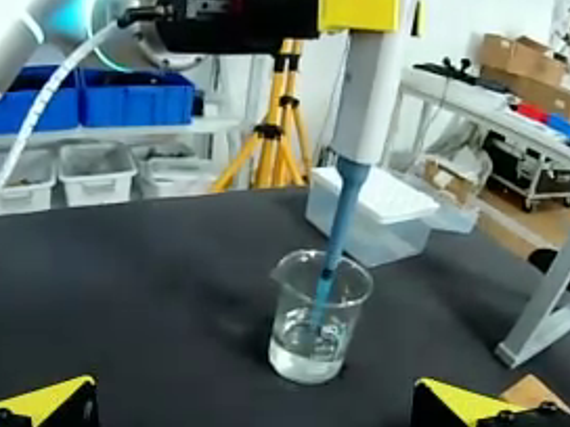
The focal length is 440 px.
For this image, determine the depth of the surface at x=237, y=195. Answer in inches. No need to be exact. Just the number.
23
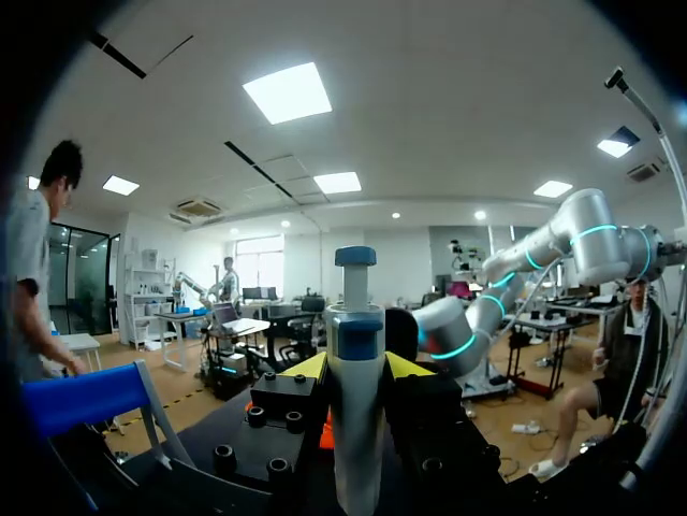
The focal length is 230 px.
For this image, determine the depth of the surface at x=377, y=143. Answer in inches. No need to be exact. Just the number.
87
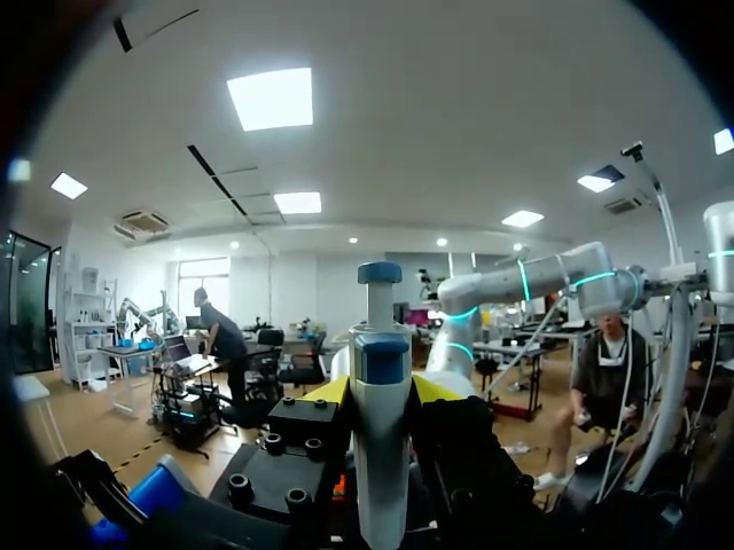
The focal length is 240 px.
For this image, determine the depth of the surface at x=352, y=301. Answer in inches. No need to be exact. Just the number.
205
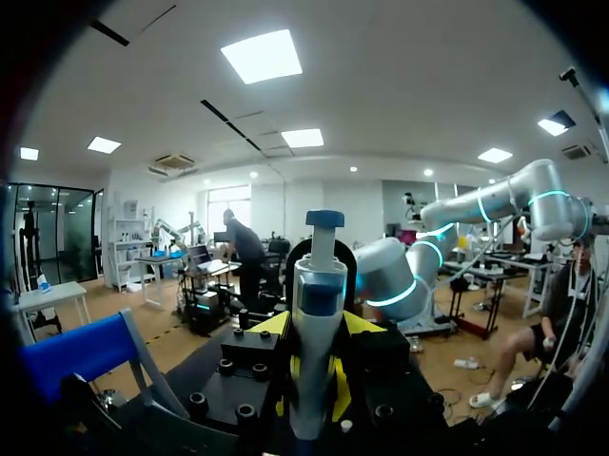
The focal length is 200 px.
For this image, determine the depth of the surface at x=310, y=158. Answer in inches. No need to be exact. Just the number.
145
